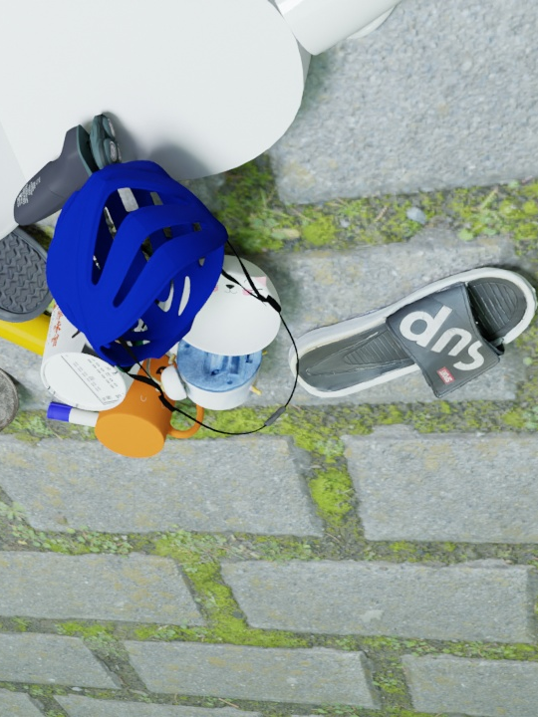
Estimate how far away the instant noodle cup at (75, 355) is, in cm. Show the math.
Opposite edges: (48, 326), (122, 402)
Real span ≈ 10.8 cm
Span in pixels = √((122 - 48)² + (402 - 326)²) = 106 px
Focal length ≈ 910 px
Distance from the camera = focal length × real span / span in pixels = 910 × 10.8 / 106 = 92.7 cm
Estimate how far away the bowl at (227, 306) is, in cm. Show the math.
Opposite edges: (252, 262), (206, 352)
Real span ≈ 9.9 cm
Span in pixels = √((252 - 206)² + (352 - 262)²) = 101 px
Distance from the camera = focal length × real span / span in pixels = 910 × 9.9 / 101 = 89.2 cm
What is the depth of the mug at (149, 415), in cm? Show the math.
Opposite edges: (167, 356), (112, 451)
Real span ≈ 12.3 cm
Span in pixels = √((167 - 112)² + (451 - 356)²) = 110 px
Distance from the camera = focal length × real span / span in pixels = 910 × 12.3 / 110 = 101.8 cm
